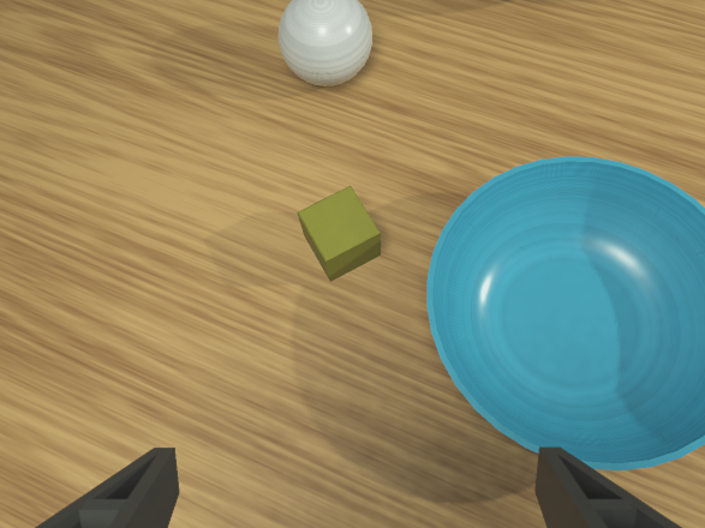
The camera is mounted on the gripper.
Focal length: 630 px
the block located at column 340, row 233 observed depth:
32.5 cm.
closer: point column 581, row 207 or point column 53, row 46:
Point column 581, row 207.
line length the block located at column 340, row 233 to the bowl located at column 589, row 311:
13.9 cm.
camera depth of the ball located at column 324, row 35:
35.0 cm.
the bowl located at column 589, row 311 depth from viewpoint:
33.3 cm.
